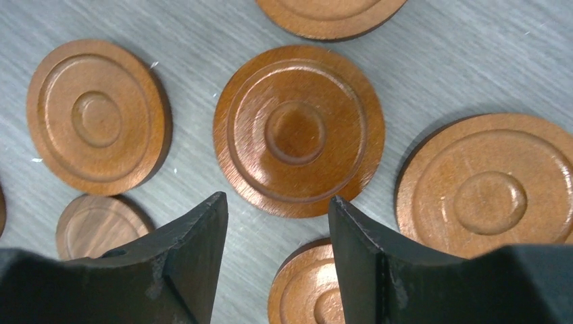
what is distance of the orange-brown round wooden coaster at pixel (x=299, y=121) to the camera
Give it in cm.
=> 18.8 cm
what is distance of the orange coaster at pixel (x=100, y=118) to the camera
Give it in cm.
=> 21.1 cm
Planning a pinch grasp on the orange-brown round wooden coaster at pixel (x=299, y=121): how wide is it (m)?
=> 0.108 m
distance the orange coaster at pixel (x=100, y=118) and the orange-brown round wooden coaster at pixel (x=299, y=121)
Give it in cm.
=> 14.5 cm
